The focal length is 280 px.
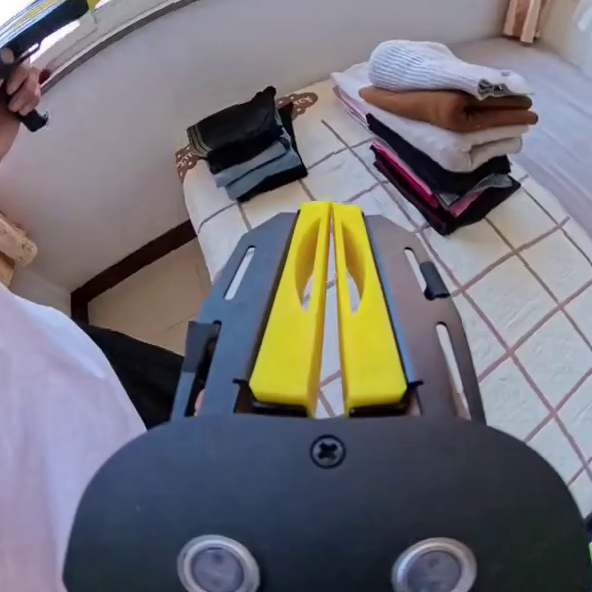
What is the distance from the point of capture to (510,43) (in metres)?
0.915

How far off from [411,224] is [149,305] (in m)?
1.562

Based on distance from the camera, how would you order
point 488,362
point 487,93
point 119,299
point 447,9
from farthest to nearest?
point 119,299
point 447,9
point 488,362
point 487,93

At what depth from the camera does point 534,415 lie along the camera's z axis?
0.452m

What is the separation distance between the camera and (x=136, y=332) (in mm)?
1593

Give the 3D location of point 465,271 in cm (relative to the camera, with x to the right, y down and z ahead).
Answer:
(41.7, -4.8, 61.0)

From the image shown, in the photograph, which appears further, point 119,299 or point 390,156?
point 119,299

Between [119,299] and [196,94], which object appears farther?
[119,299]

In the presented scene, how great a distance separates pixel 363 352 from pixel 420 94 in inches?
24.72

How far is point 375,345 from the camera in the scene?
0.072 m

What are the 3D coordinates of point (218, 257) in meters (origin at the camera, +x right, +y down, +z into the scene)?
(-0.234, -0.110, 0.823)

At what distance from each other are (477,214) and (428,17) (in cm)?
122.3

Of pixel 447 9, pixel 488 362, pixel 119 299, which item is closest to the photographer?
pixel 488 362

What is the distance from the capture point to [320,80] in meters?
1.050

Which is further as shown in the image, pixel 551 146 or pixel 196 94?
pixel 196 94

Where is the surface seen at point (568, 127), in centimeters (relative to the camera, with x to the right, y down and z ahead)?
(115.9, -66.4, 66.7)

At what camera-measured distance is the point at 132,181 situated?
116.1 centimetres

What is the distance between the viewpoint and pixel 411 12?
811 mm

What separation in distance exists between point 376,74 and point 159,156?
1.020 metres

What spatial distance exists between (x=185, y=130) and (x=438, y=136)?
1.065 m

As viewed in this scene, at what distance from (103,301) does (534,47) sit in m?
3.407

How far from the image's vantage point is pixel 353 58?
0.986 metres

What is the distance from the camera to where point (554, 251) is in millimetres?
550
